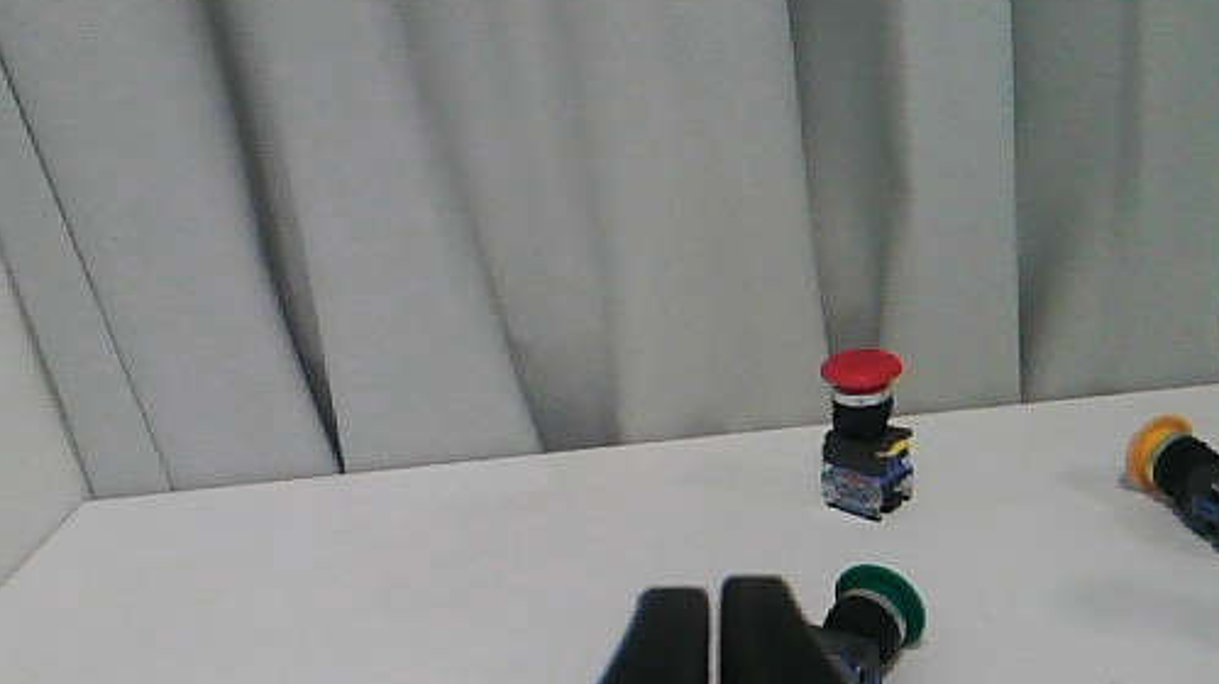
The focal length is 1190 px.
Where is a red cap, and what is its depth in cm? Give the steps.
Location: (858, 370)
Edge pixels: (822, 372), (900, 372)
Size in pixels = 900 - 822 = 78 px
Real size ≈ 3.7 cm
Distance = focal length × real size / size in pixels = 1190 × 3.7 / 78 = 56.4 cm
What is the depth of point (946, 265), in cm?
64.4
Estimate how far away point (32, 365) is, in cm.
65.5
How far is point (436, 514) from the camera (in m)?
0.632
